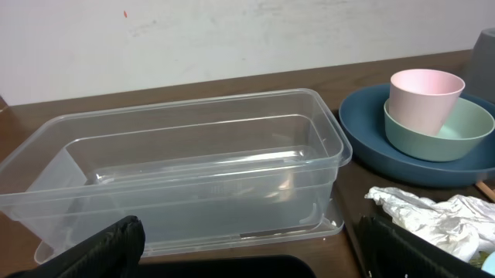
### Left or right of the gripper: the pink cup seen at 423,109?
right

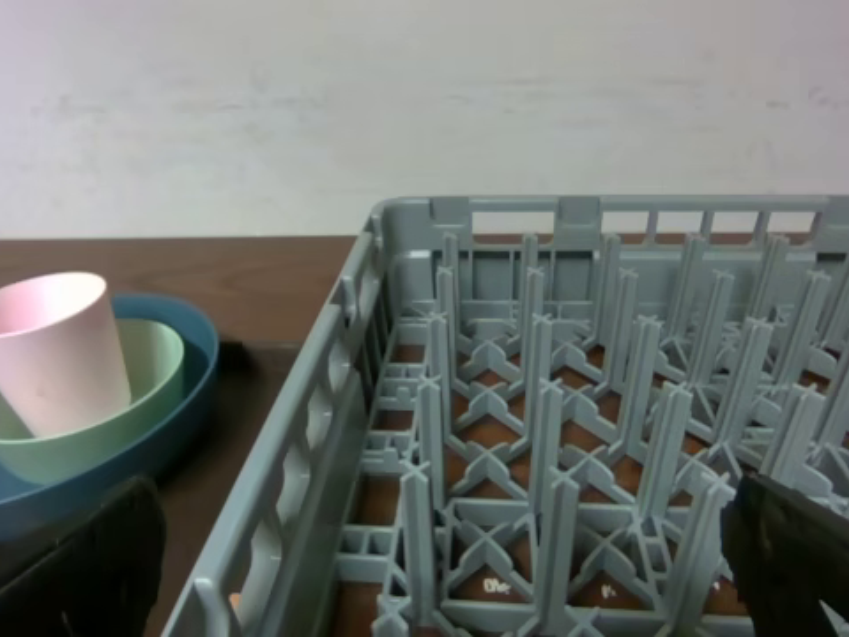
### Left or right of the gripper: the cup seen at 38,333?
left

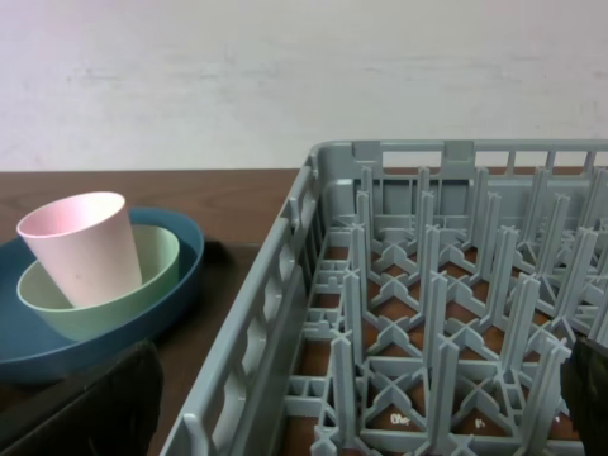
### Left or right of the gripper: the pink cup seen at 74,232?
left

